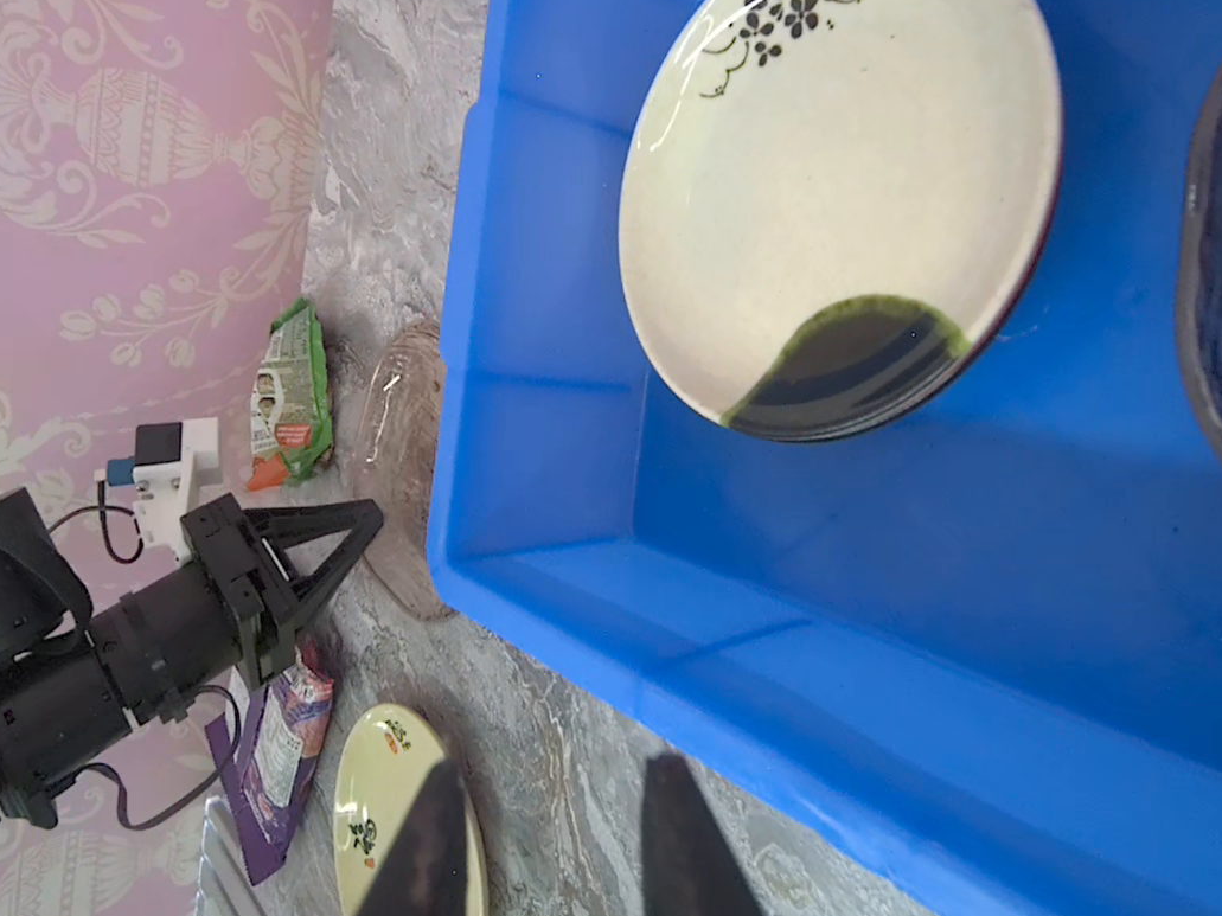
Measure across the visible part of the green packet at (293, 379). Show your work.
True size ≈ 12.0 cm
Edges: (289, 479), (298, 300)
Size in pixels = √((298 - 289)² + (479 - 300)²) = 179 px
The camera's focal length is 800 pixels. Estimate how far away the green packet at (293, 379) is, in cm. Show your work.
Depth = focal length × true size / size in pixels = 800 × 12.0 / 179 = 53.6 cm
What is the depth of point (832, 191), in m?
0.253
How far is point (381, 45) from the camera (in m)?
0.555
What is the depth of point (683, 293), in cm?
28.9
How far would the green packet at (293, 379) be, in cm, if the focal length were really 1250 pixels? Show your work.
Depth = focal length × true size / size in pixels = 1250 × 12.0 / 179 = 83.8 cm
